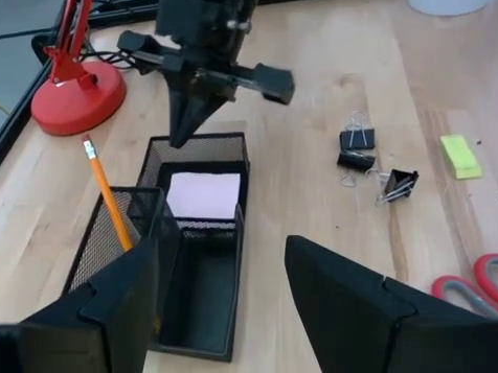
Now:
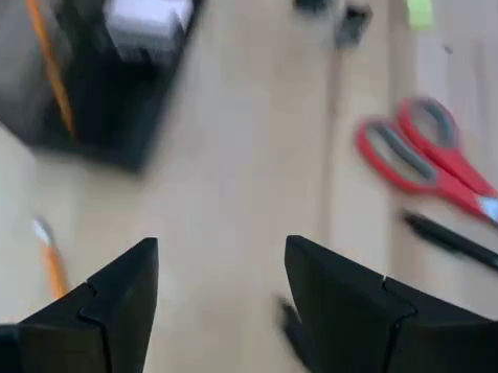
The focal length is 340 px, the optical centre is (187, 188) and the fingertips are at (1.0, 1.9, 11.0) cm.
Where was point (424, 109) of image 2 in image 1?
out of view
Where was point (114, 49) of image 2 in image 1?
[179, 229]
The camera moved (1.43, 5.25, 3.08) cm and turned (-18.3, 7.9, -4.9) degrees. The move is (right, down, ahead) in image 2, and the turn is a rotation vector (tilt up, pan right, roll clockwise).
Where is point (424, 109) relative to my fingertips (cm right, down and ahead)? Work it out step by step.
In image 1: out of view, so can't triangulate
Depth ≈ 26.4 cm
Right of the camera ≈ 18.6 cm
Down from the camera ≈ -6.2 cm
Offset = (right, down, depth) - fingertips = (18.6, -6.2, 26.4) - (1.0, 1.9, 11.0) = (17.6, -8.1, 15.4) cm
Is that point where the fingertips would close? no
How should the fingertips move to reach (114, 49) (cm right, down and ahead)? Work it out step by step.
In image 1: (179, 229)
Lens distortion: small
With the camera's turn undone = (179, 229) rotated by (18.3, -7.9, 4.9) degrees = (132, 116)
Shift in y = 116 - 49 = 67 px
Pixels from centre = 116 - 188 = -72 px
Depth = (focal length × move down - pixels from centre × move ahead) / shift = (340 × 5.25 - (-72) × 3.08) / 67 = (1785 - (-221.76)) / 67 = 2006.76 / 67 = 30.0 cm
Right of the camera = (x - centre x) × depth / focal length = (114 - 187) × 30.0 / 340 = -6.4 cm
Down from the camera = (y - centre y) × depth / focal length = (49 - 188) × 30.0 / 340 = -12.3 cm
Offset = (right, down, depth) - fingertips = (-6.4, -12.3, 30.0) - (1.0, 1.9, 11.0) = (-7.4, -14.2, 19.0) cm
Is that point where the fingertips would close? no
